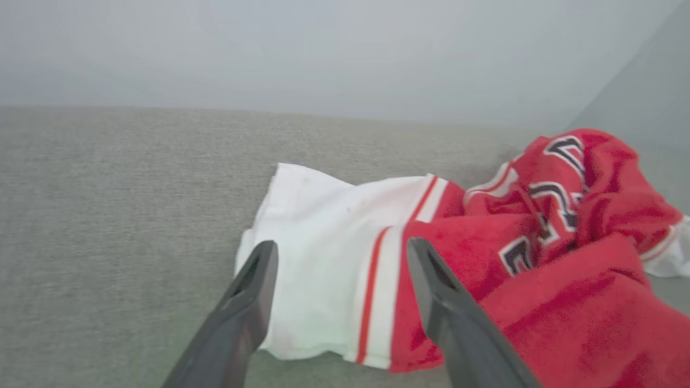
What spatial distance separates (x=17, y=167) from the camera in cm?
21.4

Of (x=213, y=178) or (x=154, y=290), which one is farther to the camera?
(x=213, y=178)

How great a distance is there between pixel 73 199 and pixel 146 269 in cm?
7.6

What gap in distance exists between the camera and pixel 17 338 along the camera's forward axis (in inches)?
5.84

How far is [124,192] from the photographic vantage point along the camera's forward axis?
21.8 cm

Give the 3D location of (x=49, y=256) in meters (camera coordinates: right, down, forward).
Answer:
(-0.165, 0.035, 0.178)

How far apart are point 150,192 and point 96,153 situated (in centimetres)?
5.7

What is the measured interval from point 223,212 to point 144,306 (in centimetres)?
7.5

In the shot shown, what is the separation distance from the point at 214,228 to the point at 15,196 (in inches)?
4.93

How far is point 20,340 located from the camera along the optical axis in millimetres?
148

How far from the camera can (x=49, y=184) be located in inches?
8.28

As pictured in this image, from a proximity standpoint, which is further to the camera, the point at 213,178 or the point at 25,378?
the point at 213,178

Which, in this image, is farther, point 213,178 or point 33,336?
point 213,178

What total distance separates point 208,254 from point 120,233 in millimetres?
55

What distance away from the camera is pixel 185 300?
17.8 cm

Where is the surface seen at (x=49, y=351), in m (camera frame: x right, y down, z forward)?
(-0.139, 0.074, 0.148)

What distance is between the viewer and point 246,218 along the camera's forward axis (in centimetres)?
22.6

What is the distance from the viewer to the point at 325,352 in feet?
0.574

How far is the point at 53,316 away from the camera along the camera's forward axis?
0.520 ft

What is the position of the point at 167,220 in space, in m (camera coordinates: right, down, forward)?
(-0.114, 0.017, 0.211)

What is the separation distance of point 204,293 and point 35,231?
109mm
